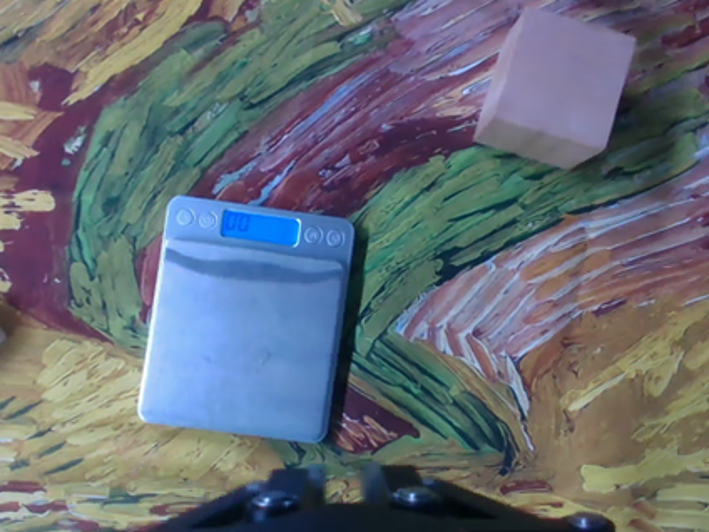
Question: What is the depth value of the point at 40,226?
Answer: 42.8 cm

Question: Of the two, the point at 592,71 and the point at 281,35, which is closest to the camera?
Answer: The point at 592,71

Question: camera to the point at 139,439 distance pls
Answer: 42.4 cm

